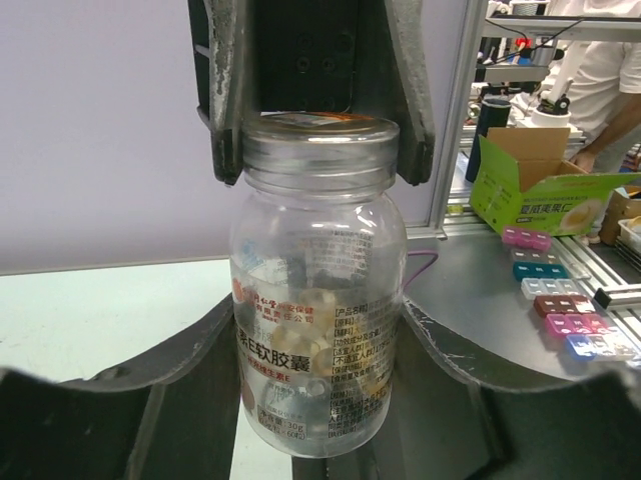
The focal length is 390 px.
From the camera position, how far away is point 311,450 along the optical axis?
124 mm

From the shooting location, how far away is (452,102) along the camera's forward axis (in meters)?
0.74

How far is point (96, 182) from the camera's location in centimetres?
73.6

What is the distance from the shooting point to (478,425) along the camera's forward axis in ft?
0.21

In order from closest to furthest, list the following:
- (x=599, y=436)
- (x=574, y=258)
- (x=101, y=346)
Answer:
(x=599, y=436) → (x=101, y=346) → (x=574, y=258)

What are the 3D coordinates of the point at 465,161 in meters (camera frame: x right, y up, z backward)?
(0.425, 0.247, -1.173)

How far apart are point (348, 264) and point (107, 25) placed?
693mm

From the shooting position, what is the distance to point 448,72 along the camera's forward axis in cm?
71.7

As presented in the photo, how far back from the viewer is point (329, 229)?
104 millimetres

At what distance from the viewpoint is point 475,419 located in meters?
0.07

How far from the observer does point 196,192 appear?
0.77 m

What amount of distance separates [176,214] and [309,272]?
29.69 inches

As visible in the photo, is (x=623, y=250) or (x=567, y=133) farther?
(x=567, y=133)

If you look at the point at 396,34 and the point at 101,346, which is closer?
the point at 396,34

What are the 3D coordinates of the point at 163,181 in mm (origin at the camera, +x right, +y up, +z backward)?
(-309, 119, -752)

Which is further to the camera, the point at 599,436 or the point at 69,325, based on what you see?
the point at 69,325

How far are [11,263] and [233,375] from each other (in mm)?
924

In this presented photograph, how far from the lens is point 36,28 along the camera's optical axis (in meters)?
0.59

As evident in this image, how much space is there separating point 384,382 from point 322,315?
38 millimetres

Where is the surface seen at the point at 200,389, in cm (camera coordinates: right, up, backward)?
(-2.9, -3.4, -9.1)

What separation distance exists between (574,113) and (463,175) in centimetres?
54.4

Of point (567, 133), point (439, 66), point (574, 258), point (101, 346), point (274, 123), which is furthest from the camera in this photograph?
point (567, 133)

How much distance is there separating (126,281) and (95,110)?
0.32 m
